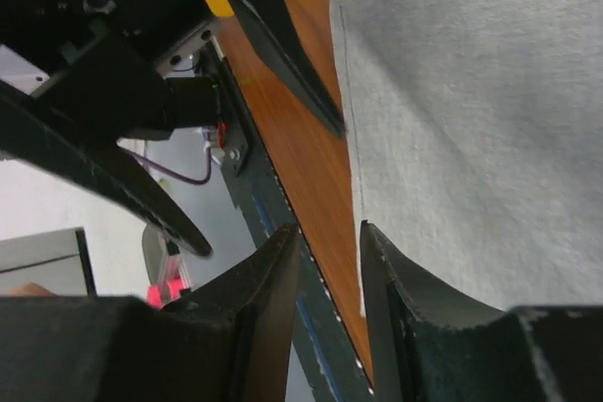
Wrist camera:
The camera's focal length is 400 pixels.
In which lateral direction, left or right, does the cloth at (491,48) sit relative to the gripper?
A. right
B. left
A. right
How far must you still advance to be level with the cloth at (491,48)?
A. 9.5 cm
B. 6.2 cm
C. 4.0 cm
A. 9.5 cm
